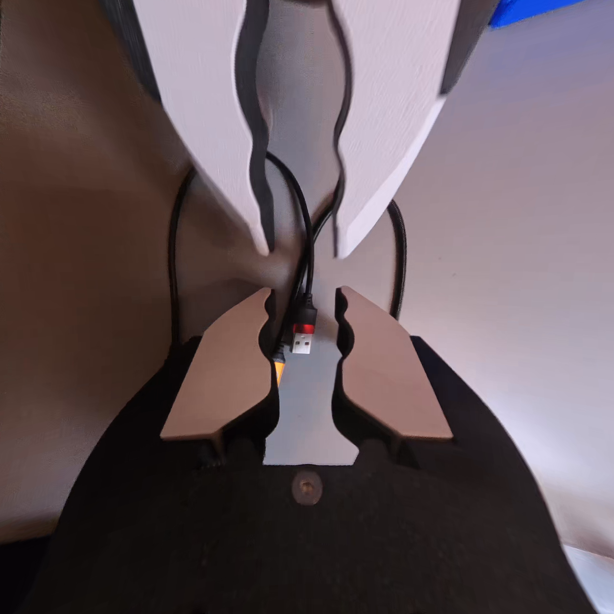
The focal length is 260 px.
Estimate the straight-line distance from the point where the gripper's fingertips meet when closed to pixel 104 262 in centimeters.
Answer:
11.5

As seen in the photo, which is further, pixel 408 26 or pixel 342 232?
pixel 342 232

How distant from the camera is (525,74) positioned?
16.4cm

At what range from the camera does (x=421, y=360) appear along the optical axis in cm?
8.4

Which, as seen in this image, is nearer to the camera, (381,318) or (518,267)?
(381,318)

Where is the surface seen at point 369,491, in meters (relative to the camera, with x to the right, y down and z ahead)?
(0.012, 0.035, 0.049)

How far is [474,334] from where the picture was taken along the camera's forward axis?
0.171m

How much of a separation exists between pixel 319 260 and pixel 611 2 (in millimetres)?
254

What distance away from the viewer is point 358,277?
16.1cm

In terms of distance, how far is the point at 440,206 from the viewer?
16.4 centimetres

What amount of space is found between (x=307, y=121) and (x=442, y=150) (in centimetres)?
8.6

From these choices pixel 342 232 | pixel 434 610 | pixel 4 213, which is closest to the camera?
pixel 434 610

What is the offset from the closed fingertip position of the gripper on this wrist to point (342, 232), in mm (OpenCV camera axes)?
(13, -17, -56)

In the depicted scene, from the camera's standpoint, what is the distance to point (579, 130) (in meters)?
0.170

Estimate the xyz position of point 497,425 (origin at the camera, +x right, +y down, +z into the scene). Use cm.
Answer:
(4.8, 3.0, 6.5)

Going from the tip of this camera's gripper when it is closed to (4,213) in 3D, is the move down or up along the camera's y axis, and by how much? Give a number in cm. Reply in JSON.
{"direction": "up", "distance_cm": 4.2}

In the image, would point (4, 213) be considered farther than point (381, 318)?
Yes

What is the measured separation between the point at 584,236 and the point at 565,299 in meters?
0.045

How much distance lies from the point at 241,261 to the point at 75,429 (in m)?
0.136

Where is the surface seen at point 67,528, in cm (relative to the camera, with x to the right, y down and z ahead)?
(-4.4, 4.1, 4.7)

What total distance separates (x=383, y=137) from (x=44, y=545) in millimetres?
257

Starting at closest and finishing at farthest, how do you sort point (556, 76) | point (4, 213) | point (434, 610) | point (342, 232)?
point (434, 610) → point (342, 232) → point (4, 213) → point (556, 76)

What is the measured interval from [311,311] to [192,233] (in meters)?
0.083

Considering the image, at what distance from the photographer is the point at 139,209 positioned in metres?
0.146

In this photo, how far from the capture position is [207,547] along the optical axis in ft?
0.138

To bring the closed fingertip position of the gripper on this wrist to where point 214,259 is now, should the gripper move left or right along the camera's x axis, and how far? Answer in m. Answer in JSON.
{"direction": "left", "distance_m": 0.054}

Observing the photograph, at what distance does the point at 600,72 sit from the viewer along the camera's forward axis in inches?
6.66
